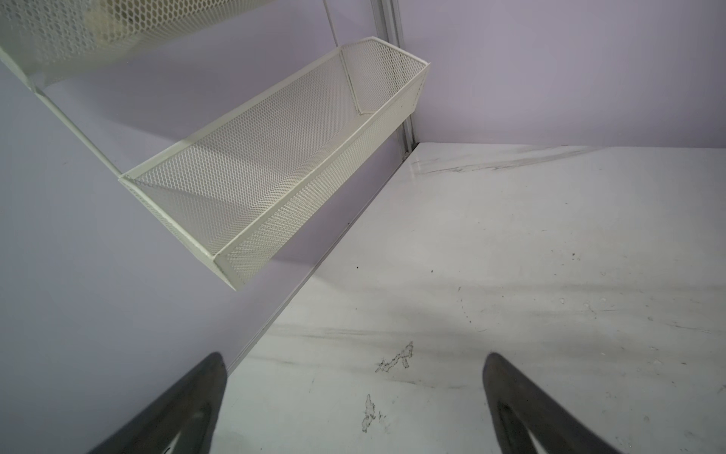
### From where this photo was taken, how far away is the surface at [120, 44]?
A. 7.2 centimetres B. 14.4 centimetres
B

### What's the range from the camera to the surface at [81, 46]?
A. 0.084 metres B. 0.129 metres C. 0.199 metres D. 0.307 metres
B

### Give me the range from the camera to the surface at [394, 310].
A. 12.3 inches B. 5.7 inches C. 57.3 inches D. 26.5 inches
A

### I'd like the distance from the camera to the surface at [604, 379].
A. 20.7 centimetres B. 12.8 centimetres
A

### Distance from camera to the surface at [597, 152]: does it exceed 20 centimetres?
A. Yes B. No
A

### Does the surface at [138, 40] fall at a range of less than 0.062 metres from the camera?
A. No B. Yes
A

